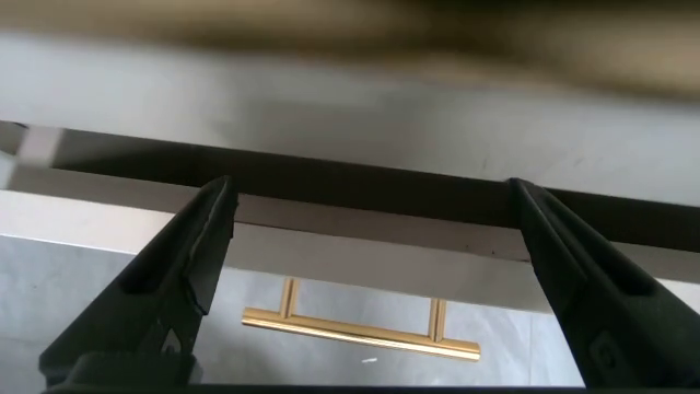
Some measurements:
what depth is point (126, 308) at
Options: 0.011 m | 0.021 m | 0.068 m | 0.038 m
0.068 m
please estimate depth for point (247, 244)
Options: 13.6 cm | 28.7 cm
13.6 cm
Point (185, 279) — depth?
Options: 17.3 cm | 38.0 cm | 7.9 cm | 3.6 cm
7.9 cm
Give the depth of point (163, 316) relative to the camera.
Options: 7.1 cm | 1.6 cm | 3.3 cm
7.1 cm
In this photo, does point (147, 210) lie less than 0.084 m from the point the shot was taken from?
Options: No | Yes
No
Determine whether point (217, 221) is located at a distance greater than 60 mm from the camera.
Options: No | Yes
Yes
